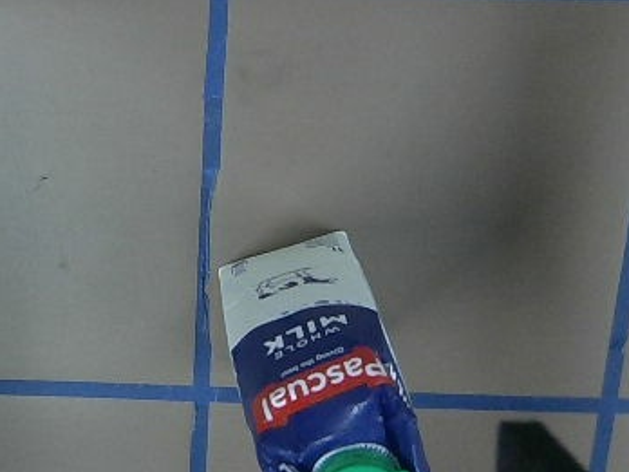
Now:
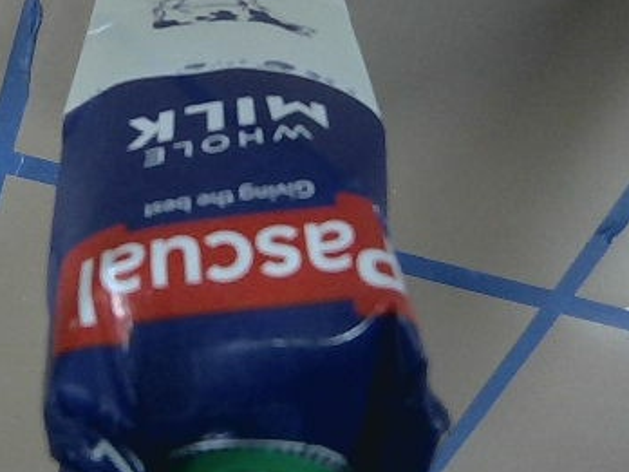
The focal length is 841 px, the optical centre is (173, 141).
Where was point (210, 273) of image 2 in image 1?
[311, 389]
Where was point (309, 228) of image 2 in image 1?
[345, 363]
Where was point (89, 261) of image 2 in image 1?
[264, 399]
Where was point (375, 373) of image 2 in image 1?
[379, 417]
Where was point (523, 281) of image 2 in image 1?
[575, 395]
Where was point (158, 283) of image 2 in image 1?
[293, 398]
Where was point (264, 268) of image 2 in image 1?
[331, 382]
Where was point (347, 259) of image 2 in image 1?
[361, 369]
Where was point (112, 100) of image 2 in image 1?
[251, 337]
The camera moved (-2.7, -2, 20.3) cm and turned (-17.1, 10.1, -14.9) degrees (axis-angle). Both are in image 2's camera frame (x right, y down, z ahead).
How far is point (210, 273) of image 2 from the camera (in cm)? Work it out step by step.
Match in image 1: (311, 389)
Lens distortion: small
With the camera's turn undone = (311, 389) rotated by (17.1, -10.1, 14.9) degrees = (126, 139)
Disparity in y = 139 - 273 = -134 px
Pixels from centre = 139 - 141 = -2 px
Depth = (focal length · move down - pixels from centre · move ahead) / disparity = (841 · (-2) - (-2) · 20.3) / (-134) = (-1682 - (-40.6)) / (-134) = -1641.4 / (-134) = 12.2 cm
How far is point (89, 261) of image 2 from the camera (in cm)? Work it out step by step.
Match in image 1: (264, 399)
Lens distortion: small
With the camera's turn undone = (264, 399) rotated by (17.1, -10.1, 14.9) degrees = (81, 138)
Disparity in y = 138 - 261 = -123 px
Pixels from centre = 138 - 141 = -3 px
Depth = (focal length · move down - pixels from centre · move ahead) / disparity = (841 · (-2) - (-3) · 20.3) / (-123) = (-1682 - (-60.9)) / (-123) = -1621.1 / (-123) = 13.2 cm
